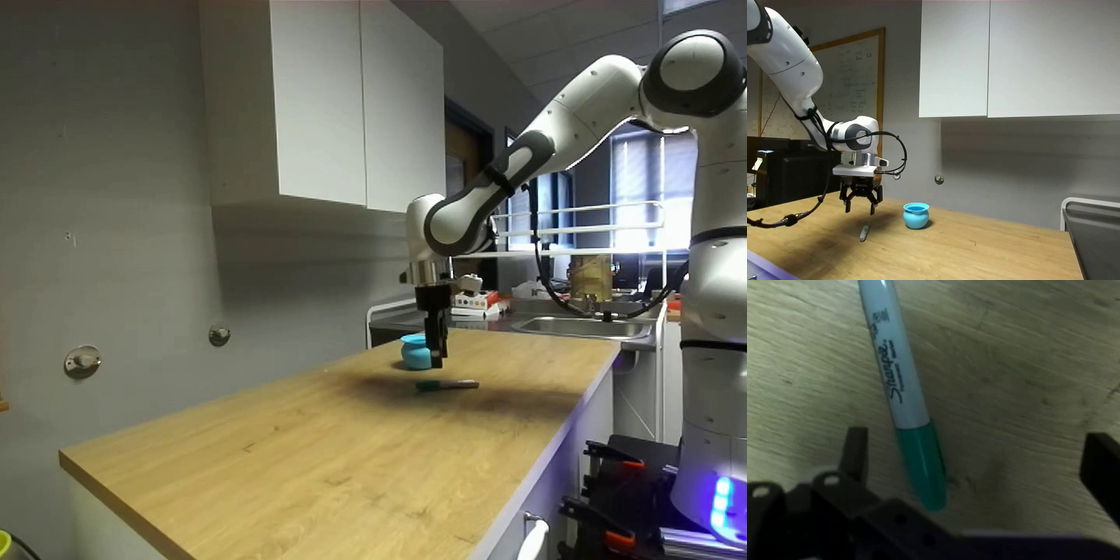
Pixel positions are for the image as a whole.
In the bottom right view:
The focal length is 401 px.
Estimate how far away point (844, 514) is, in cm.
10.0
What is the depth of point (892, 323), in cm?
20.2
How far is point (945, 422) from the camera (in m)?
0.226
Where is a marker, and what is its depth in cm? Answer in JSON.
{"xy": [897, 363], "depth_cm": 20.7}
